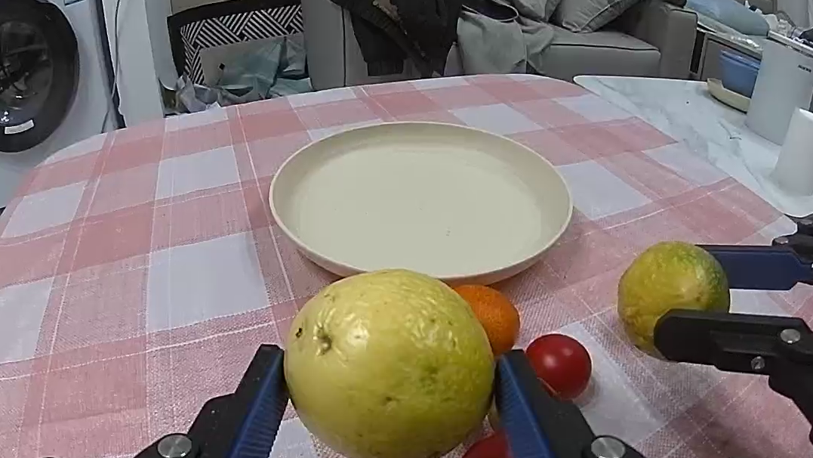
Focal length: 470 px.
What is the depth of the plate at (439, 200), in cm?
30.2
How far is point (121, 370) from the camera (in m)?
0.20
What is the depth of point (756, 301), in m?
0.24
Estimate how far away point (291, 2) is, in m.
1.69
